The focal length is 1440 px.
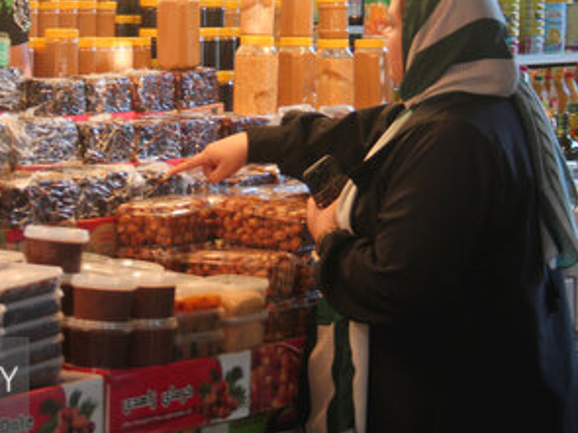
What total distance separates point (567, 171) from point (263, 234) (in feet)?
2.23

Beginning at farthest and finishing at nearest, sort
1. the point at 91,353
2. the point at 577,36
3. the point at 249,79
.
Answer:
the point at 577,36, the point at 249,79, the point at 91,353

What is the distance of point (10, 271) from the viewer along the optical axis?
255 cm

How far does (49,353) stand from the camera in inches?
101

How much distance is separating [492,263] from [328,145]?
0.66 m

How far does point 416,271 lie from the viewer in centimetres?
271

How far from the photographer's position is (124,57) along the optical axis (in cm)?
412

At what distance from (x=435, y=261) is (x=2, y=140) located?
1.06 metres

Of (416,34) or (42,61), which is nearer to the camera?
(416,34)

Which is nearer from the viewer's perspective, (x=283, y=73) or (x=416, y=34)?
(x=416, y=34)

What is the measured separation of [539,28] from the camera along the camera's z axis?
8.19 metres

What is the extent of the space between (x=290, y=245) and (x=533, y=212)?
1.90 feet

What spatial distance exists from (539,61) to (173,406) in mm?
5717

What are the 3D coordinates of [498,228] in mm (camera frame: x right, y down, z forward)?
(404, 22, 2807)

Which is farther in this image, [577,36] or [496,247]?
[577,36]

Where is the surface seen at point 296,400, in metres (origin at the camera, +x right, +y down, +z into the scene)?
(0.02, 0.39, 3.09)

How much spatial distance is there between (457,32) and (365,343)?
0.64 m

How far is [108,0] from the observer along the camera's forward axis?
4688 mm

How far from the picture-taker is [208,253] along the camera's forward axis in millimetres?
3164

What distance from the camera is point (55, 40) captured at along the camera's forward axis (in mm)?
3835

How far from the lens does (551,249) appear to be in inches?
115

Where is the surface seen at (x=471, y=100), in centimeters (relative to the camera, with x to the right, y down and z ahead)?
(35, -23, 281)

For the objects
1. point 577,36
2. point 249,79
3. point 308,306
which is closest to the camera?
point 308,306
